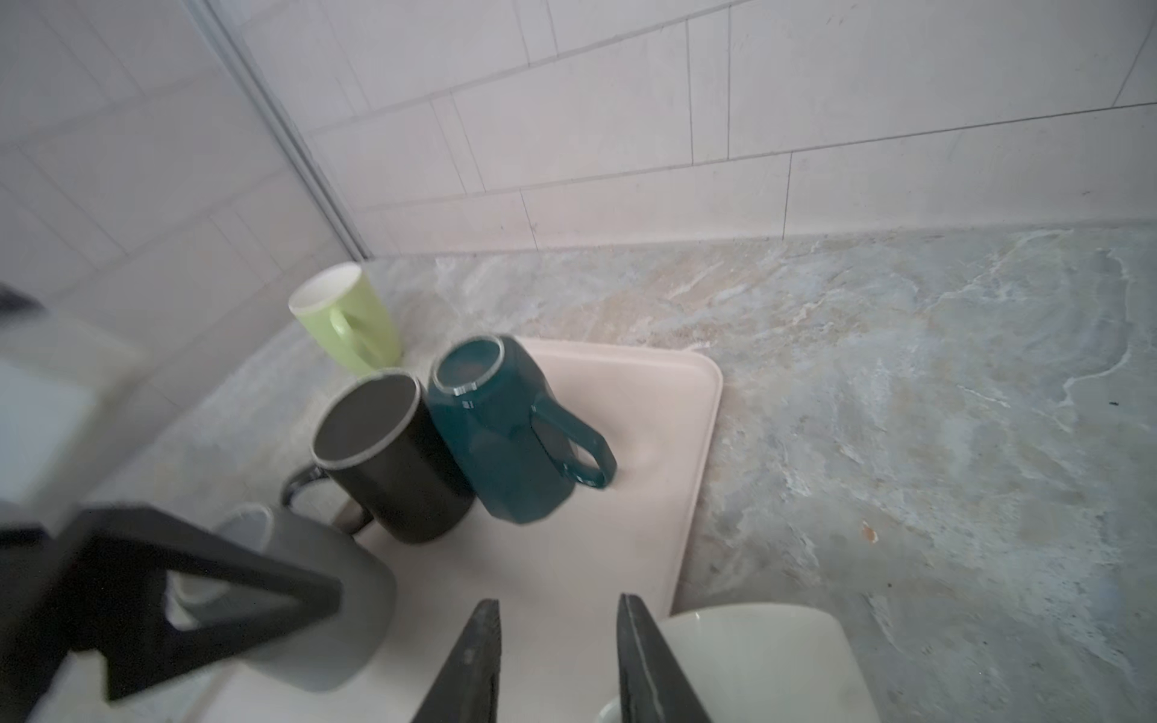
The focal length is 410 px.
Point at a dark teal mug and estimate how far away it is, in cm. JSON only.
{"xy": [504, 425], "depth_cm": 24.6}
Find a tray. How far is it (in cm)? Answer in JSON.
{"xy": [556, 568], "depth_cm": 27.1}
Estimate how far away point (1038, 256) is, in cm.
32.8
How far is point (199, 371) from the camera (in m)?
0.638
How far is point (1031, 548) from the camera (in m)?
0.208
